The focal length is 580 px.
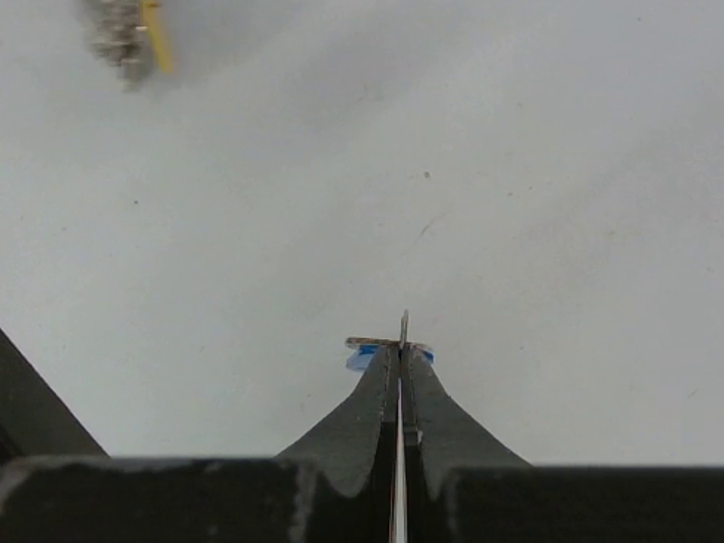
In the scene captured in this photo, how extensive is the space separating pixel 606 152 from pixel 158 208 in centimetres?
29.8

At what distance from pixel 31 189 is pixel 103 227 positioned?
0.148ft

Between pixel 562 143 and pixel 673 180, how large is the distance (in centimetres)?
8.7

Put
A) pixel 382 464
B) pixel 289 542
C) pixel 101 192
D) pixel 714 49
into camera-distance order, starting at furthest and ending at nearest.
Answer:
pixel 714 49
pixel 101 192
pixel 382 464
pixel 289 542

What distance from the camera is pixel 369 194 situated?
0.365 m

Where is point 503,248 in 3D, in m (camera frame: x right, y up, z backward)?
(0.092, 0.015, -0.368)

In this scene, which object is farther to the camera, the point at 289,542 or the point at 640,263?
the point at 640,263

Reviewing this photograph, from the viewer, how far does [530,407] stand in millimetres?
345

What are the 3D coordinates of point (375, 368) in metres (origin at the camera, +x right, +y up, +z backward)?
(0.003, -0.021, -0.124)

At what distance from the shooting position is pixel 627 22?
424mm

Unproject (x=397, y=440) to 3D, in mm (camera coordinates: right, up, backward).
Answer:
(6, -26, -88)

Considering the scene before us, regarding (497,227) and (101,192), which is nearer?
(101,192)

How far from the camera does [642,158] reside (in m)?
0.399

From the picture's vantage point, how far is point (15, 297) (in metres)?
0.326

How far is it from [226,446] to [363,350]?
92 mm

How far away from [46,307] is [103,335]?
34mm

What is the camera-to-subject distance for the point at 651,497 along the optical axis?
0.031 m

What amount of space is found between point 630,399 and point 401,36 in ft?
0.932

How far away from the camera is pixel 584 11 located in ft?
1.384

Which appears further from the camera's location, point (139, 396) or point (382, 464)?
point (139, 396)

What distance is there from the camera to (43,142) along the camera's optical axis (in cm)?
34.6

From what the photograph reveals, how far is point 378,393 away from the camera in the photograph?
10.8cm

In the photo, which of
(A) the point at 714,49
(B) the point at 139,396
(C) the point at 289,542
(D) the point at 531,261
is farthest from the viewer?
(A) the point at 714,49
